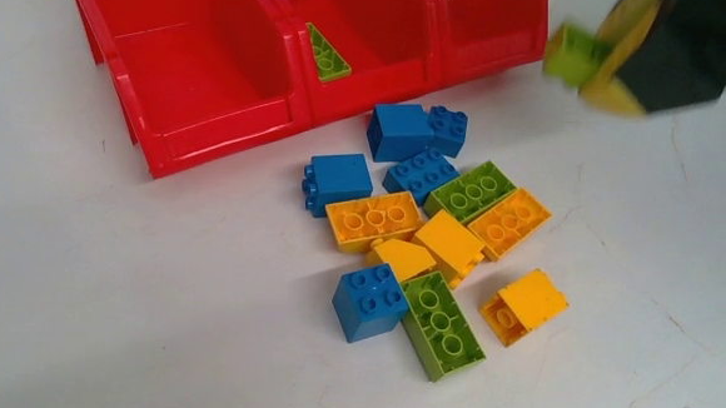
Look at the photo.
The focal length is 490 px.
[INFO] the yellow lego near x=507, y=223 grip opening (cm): 3.2
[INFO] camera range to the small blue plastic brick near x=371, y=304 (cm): 28.6
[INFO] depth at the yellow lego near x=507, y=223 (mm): 356
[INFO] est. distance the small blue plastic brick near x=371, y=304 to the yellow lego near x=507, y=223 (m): 0.137
